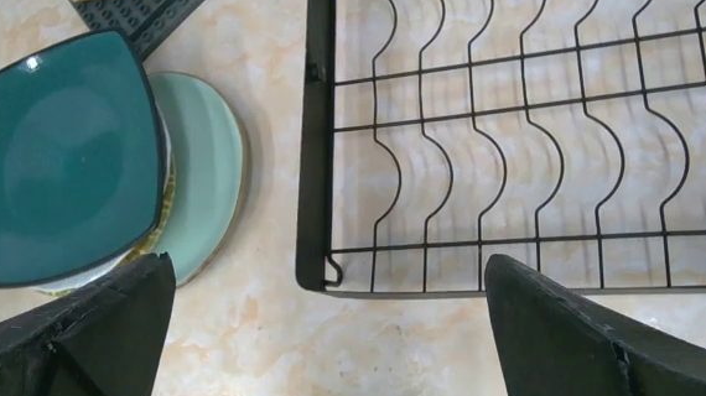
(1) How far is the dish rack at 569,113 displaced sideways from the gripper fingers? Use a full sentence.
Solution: To line the gripper up with the dish rack at 569,113, it needs to move 160 mm to the right.
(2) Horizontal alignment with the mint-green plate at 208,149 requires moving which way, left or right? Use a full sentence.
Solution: To bring the tool in line with the mint-green plate at 208,149, nudge it left.
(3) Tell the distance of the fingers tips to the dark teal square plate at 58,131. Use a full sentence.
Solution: The Euclidean distance from the gripper fingertips to the dark teal square plate at 58,131 is 359 mm.
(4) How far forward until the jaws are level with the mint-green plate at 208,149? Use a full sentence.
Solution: Projected onto the approach axis, the distance from the fingertips to the mint-green plate at 208,149 comes to 238 mm.
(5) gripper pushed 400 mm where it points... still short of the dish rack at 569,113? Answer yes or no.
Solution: No
